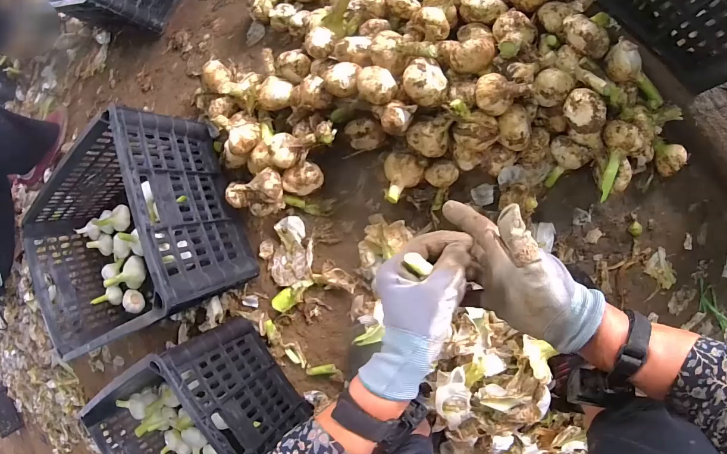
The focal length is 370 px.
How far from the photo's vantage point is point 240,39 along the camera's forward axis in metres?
0.59

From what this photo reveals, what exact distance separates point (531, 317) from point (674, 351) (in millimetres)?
139

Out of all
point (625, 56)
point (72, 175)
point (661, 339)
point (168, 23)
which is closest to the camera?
point (661, 339)

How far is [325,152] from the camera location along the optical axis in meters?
0.56

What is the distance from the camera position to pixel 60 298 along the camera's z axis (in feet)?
1.85

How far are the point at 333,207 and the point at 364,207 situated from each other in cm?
5.4

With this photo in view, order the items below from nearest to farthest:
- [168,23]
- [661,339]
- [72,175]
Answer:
[661,339]
[72,175]
[168,23]

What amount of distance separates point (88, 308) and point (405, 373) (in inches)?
28.73

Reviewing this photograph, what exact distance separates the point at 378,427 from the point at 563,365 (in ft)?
1.01

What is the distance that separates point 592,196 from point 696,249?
0.769 feet

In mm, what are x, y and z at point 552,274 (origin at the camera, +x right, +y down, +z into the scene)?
(146, 37, 256)

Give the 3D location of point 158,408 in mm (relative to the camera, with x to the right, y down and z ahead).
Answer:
(-452, 393, 637)

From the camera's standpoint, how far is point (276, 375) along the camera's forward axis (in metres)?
0.59

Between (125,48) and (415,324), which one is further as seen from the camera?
(125,48)

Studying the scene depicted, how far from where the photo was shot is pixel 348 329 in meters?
0.57

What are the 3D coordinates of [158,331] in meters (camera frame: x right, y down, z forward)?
(-0.456, 0.231, 0.698)

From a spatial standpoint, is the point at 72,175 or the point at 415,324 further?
the point at 72,175

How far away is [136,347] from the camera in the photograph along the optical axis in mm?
735

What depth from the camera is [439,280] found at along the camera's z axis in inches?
11.36

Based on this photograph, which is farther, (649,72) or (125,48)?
(125,48)

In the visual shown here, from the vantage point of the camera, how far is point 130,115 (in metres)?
0.43

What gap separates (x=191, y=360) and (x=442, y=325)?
1.232 ft

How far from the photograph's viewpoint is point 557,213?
0.49m
